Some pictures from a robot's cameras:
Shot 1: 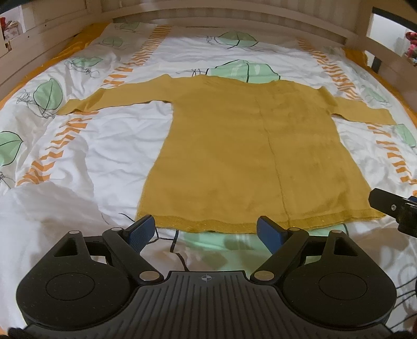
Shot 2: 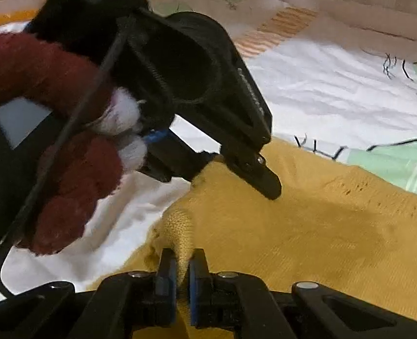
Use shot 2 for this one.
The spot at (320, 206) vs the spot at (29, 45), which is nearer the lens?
The spot at (29, 45).
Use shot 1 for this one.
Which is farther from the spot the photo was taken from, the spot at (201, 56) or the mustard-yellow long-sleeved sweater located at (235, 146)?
The spot at (201, 56).
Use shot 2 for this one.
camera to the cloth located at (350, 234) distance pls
About 213 mm.
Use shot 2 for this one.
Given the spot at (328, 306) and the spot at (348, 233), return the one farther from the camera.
The spot at (348, 233).
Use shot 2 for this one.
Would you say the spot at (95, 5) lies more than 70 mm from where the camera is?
Yep.
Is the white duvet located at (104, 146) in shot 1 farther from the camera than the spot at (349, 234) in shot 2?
Yep.
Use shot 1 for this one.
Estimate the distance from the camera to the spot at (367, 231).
About 205 mm.
